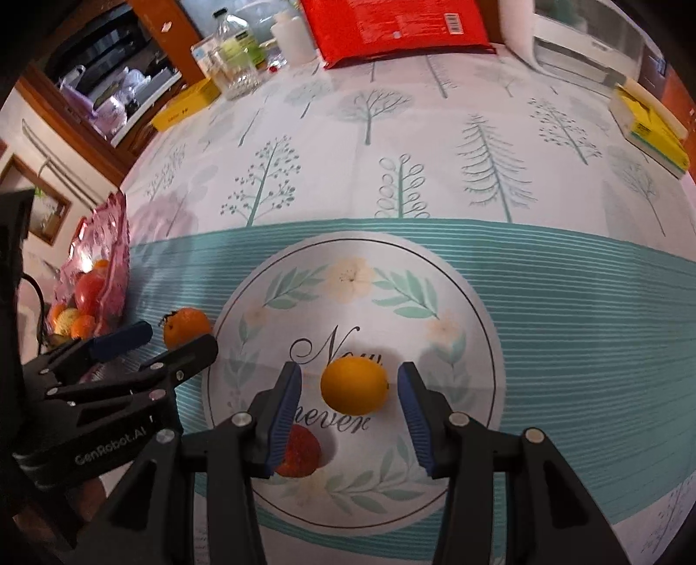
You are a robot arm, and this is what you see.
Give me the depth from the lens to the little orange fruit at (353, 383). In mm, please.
124 mm
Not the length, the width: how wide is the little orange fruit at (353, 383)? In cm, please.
3.4 cm
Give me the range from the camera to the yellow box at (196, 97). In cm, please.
36.2 cm
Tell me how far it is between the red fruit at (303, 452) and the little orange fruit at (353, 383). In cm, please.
4.7 cm
